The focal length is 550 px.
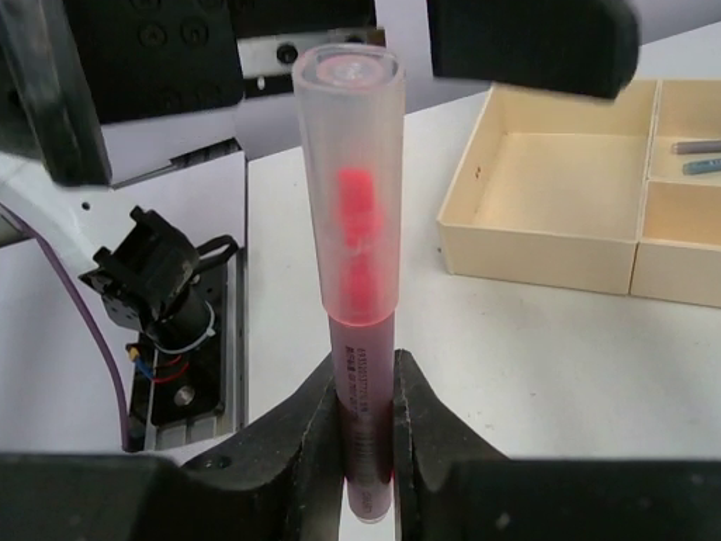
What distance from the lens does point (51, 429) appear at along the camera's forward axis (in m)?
0.55

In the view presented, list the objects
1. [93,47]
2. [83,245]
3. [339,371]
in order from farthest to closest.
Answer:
[83,245] → [93,47] → [339,371]

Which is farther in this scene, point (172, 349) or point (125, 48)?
point (172, 349)

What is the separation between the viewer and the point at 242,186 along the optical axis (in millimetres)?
722

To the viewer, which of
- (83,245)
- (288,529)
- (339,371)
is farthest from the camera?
(83,245)

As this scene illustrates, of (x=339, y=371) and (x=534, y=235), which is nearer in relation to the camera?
(x=339, y=371)

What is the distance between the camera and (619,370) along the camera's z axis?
42.7 centimetres

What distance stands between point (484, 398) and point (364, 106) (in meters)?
0.41

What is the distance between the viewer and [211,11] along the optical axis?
142 millimetres

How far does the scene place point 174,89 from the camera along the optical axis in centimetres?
14.5

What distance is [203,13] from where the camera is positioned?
0.14 metres

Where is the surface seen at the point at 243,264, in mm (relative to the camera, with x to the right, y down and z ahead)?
(-130, -6, 630)

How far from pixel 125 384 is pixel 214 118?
14.89 inches

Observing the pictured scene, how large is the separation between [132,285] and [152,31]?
35.2cm

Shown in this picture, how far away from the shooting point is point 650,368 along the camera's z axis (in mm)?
421

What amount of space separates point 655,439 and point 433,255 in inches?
10.48

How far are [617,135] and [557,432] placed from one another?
353 millimetres

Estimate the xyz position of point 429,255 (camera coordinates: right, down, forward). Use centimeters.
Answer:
(7.1, -1.5, 56.3)

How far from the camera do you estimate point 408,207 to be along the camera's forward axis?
0.62 metres

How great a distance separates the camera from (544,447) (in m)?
0.40

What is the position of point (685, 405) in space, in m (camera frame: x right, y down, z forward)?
(0.246, 0.102, 0.394)

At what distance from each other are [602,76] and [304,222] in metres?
0.56

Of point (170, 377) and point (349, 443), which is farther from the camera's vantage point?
point (170, 377)
